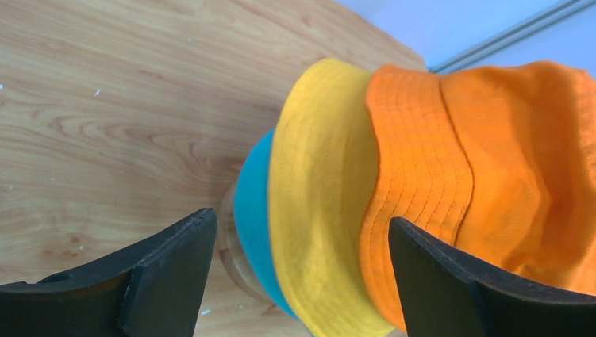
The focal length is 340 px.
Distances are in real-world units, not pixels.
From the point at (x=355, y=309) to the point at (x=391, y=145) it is 0.12 m.
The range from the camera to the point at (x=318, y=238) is 0.21 m.
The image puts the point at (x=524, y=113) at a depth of 0.19 m.
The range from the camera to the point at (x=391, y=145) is 0.17 m.
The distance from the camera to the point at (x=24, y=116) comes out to 0.26 m.
